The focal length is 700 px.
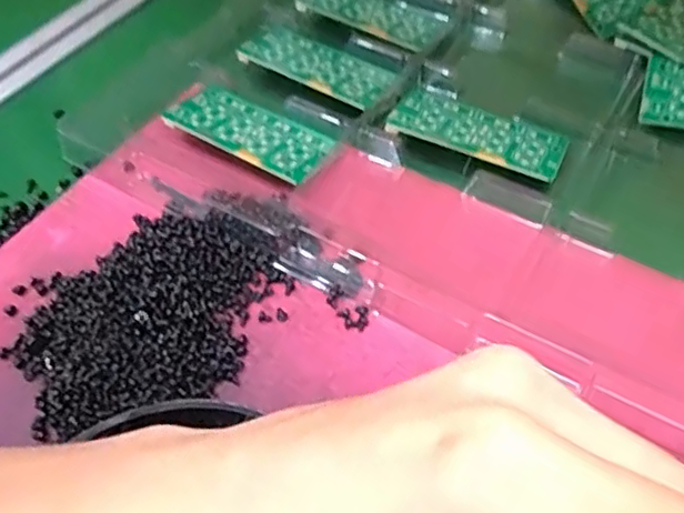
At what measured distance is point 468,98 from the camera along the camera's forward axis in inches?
16.57

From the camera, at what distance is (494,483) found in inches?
4.23

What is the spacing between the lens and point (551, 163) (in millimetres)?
370

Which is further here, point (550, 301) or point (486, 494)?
point (550, 301)

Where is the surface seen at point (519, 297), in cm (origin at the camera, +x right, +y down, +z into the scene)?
(8.3, 1.9, 33.1)

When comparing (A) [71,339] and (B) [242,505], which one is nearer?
(B) [242,505]

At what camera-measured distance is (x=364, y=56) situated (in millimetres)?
431

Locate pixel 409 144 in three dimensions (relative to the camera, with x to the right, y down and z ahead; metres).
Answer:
(0.037, -0.061, 0.385)

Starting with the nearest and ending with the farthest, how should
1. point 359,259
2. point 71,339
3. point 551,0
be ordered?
point 71,339 → point 359,259 → point 551,0

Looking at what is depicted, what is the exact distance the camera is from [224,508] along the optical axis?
0.14m

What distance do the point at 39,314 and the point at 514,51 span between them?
1.079ft

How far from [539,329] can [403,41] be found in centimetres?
21.0

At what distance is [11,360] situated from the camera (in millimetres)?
322

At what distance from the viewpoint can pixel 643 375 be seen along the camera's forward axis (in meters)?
0.30

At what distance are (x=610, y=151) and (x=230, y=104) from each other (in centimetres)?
21.3

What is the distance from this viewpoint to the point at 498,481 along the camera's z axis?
0.11 m

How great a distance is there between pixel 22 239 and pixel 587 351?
28.4 centimetres

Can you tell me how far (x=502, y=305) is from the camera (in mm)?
327

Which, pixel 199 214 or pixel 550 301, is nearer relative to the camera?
pixel 550 301

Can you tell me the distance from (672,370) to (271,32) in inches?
11.93

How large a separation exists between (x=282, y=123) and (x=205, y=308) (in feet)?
0.41

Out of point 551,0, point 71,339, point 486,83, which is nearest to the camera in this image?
point 71,339

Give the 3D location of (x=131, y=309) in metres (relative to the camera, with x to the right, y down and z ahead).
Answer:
(-0.096, 0.024, 0.321)
